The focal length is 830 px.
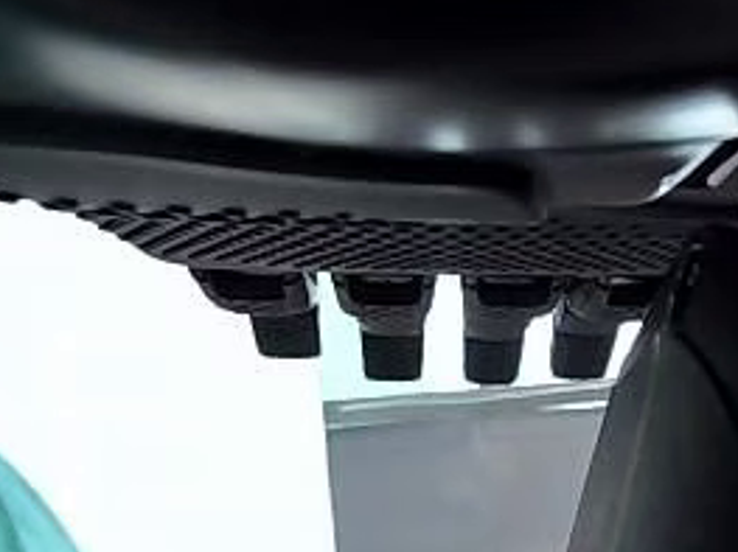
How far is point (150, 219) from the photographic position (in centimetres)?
7.6

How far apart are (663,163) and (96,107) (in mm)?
37

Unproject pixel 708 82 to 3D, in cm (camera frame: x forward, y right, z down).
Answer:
(4.9, 2.0, -1.1)

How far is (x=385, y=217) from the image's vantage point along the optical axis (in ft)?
0.225

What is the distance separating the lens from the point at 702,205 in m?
0.062

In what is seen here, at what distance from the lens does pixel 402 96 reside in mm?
54

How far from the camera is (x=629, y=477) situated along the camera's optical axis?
59 millimetres

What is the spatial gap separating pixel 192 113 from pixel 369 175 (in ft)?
0.040

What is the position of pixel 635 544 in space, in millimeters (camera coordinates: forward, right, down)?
(55, 19, 19)

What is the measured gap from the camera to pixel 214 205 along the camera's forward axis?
0.231ft

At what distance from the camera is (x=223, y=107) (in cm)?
5.7

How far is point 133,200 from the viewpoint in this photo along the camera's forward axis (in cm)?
7.0

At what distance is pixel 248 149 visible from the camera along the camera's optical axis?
0.061 metres

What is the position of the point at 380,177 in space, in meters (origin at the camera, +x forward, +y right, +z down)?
(0.061, 0.001, -0.007)
